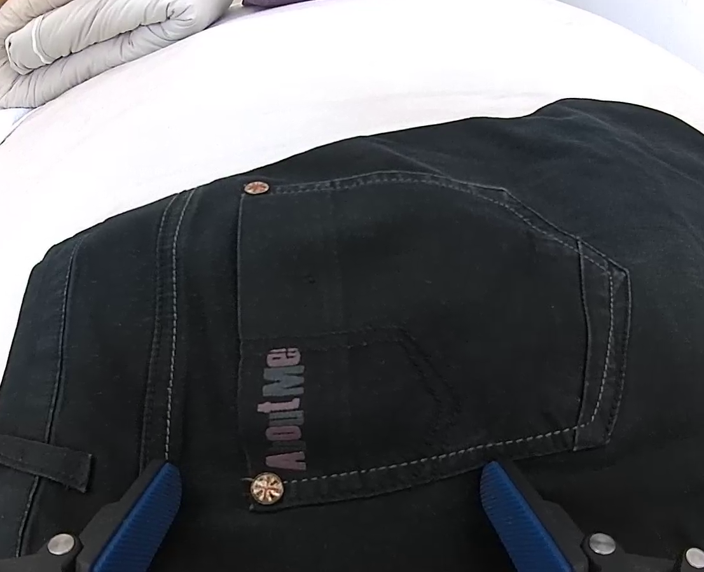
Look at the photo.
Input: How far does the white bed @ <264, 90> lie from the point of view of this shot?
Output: 337 millimetres
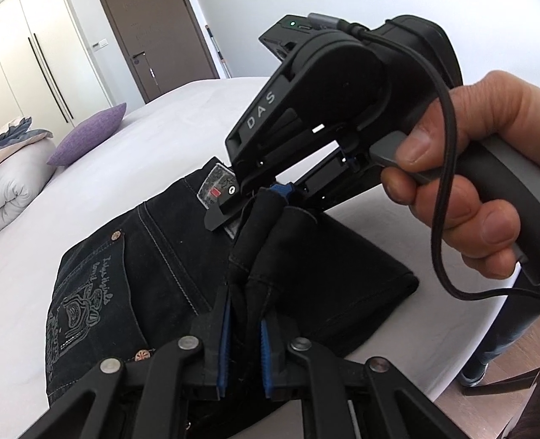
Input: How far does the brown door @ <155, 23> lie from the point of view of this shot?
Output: 2123 millimetres
